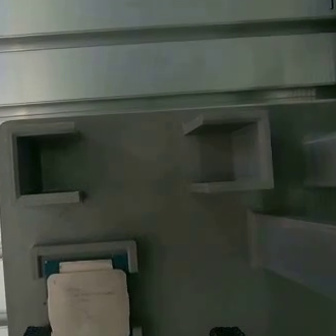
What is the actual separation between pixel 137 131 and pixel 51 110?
0.169ft

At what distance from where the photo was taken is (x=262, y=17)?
252mm

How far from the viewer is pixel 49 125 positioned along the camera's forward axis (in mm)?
187

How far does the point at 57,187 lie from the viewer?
221 mm

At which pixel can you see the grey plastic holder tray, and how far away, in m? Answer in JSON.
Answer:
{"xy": [169, 229], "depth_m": 0.231}

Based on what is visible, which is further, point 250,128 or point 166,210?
point 166,210

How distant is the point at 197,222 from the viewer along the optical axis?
23.4cm

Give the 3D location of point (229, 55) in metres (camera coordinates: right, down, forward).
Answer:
(0.035, -0.066, 0.248)

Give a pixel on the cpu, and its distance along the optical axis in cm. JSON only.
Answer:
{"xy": [88, 309], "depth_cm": 20.8}

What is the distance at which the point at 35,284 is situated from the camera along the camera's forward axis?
0.706 ft

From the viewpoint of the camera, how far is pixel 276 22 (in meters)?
0.254

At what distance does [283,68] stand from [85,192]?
0.454ft

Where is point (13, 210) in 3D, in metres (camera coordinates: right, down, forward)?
(-0.087, 0.024, 0.217)

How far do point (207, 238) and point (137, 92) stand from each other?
93mm

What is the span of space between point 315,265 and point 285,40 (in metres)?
0.142

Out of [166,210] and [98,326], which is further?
[166,210]

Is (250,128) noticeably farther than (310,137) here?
No

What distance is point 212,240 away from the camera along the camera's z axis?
235 millimetres

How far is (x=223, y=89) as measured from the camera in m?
0.246
